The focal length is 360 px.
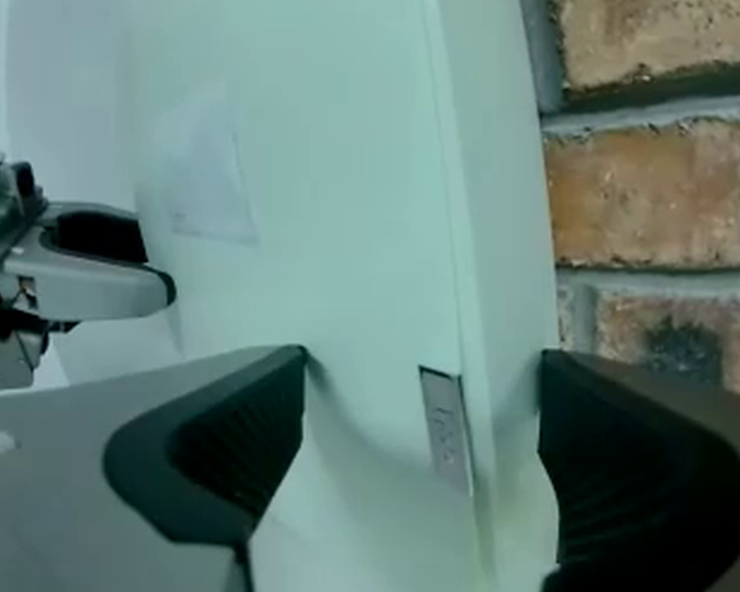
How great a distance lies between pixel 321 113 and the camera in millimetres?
73

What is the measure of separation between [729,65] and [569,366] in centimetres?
9.3

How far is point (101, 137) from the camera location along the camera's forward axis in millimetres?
370

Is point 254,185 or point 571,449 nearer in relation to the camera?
point 571,449

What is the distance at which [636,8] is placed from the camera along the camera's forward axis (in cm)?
6.5

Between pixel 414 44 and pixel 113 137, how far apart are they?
48.1 centimetres

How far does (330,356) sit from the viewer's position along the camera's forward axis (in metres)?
0.100

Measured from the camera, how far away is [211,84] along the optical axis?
0.096 m

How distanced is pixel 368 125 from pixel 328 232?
28 mm

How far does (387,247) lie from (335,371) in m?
0.042

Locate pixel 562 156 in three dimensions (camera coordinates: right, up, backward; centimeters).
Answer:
(6.4, 4.4, -10.3)

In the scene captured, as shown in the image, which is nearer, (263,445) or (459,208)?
(459,208)

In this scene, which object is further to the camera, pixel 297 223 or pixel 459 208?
pixel 297 223

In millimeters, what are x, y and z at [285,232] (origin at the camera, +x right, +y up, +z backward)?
(-23, 16, -96)

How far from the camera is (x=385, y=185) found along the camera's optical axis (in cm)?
6.9

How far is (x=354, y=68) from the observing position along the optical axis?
63 mm

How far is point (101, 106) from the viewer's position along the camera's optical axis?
0.359 metres

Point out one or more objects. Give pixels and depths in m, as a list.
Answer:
- box (344, 118): 0.069 m
